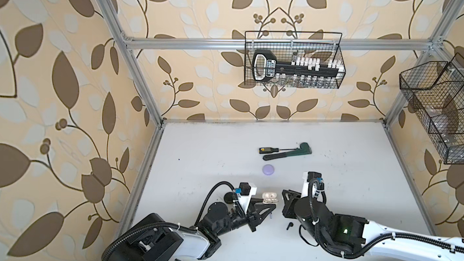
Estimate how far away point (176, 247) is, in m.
0.478
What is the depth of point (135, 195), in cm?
102.4
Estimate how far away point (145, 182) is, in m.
1.024
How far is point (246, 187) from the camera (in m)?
0.698
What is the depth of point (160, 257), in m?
0.447
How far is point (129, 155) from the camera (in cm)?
101.2
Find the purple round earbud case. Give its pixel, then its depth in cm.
(268, 169), 104.0 cm
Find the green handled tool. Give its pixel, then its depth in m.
(272, 153), 1.091 m
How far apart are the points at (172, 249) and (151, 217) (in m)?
0.085
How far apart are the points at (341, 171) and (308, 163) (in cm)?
14.3
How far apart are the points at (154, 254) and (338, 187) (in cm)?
75.2
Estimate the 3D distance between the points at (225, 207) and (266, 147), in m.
0.468
